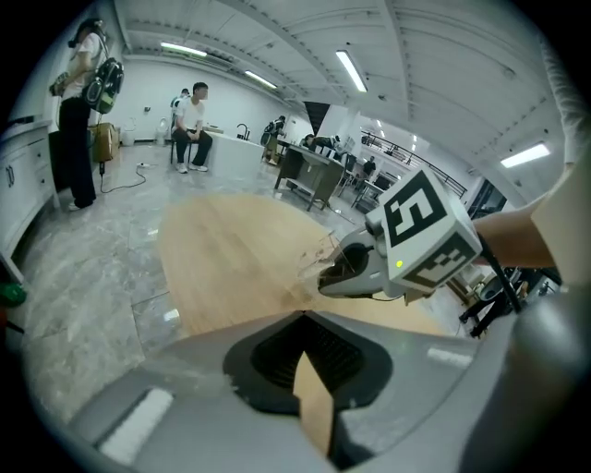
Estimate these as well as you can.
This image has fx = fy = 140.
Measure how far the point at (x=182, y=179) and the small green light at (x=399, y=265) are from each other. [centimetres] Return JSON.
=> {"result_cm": 212.0}
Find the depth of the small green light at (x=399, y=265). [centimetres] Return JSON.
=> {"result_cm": 9.0}
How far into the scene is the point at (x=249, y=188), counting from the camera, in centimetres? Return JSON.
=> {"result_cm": 182.4}
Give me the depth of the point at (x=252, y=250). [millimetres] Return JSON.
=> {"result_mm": 294}
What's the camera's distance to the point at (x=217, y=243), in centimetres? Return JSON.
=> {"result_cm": 26.9}
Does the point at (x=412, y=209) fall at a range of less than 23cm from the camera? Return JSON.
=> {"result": true}
